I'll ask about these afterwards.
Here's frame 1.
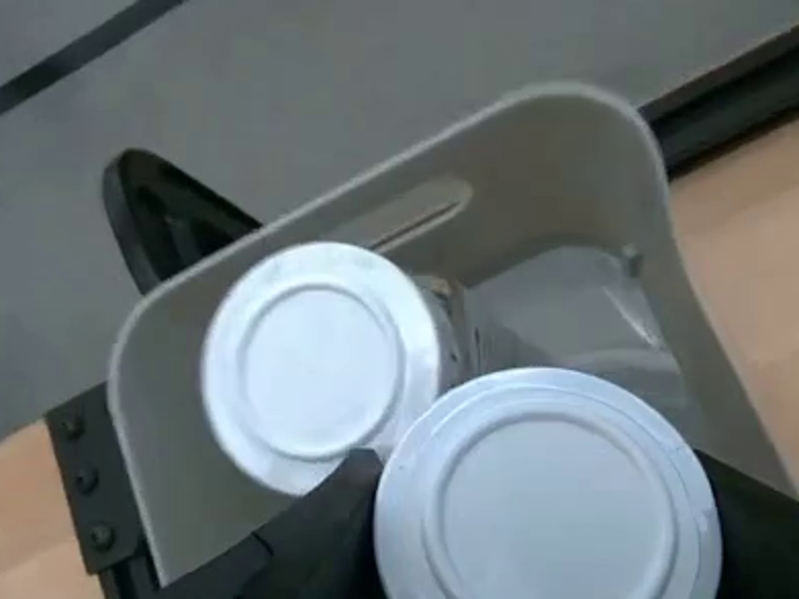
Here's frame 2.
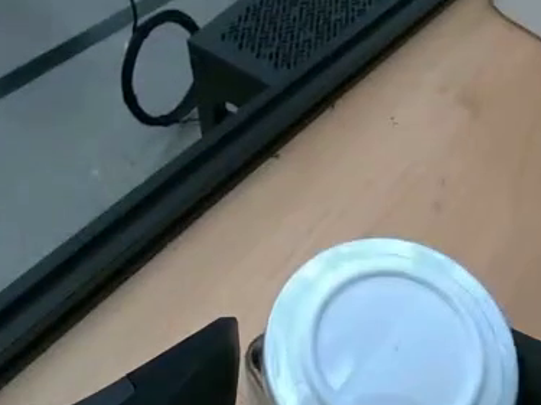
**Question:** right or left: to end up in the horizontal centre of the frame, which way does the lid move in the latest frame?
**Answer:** Left

